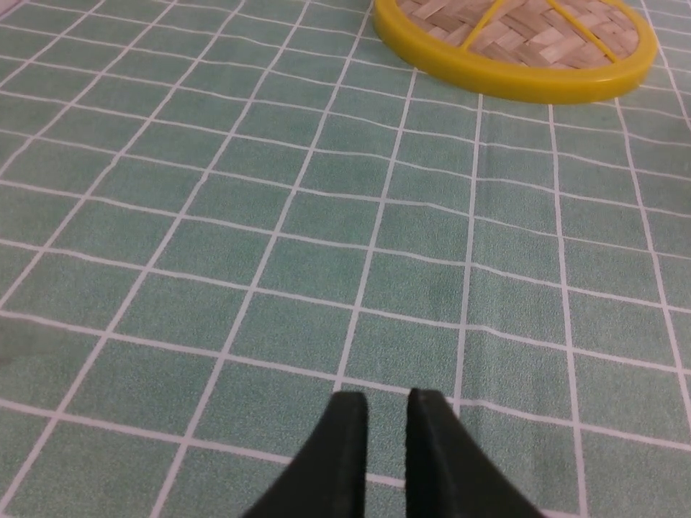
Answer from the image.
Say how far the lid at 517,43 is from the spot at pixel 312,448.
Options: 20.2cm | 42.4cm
42.4cm
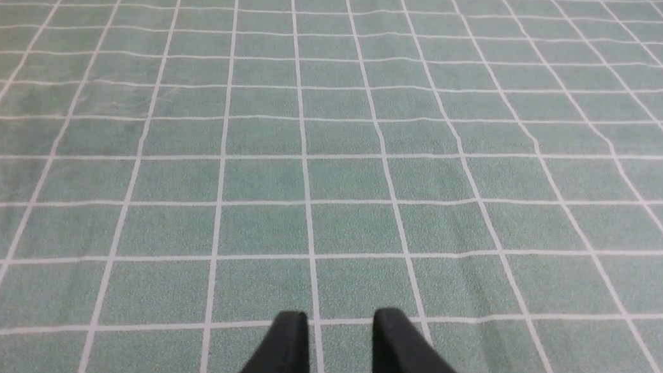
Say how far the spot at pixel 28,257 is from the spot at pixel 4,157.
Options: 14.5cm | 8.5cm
8.5cm
